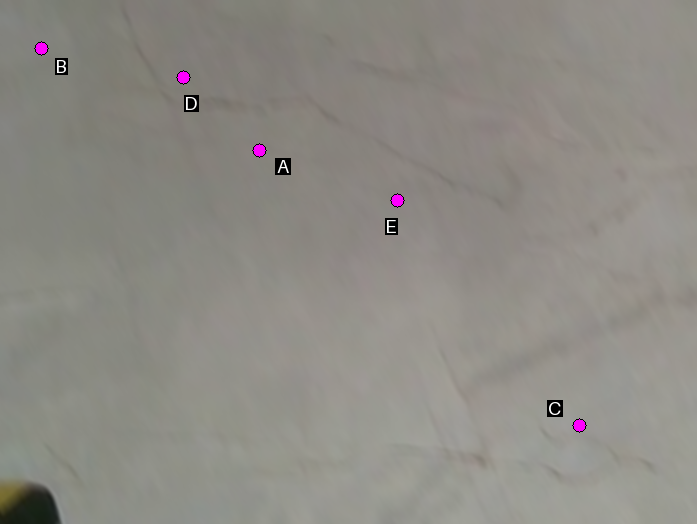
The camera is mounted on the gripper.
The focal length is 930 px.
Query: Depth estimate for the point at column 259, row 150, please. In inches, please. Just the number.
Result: 9.3
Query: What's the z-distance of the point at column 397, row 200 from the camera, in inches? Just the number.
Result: 9.6
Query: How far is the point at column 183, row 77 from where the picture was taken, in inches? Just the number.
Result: 9.2
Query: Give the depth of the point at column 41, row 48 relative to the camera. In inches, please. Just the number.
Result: 8.9
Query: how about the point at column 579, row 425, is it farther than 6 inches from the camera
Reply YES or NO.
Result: YES
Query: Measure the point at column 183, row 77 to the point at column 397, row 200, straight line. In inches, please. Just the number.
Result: 2.5
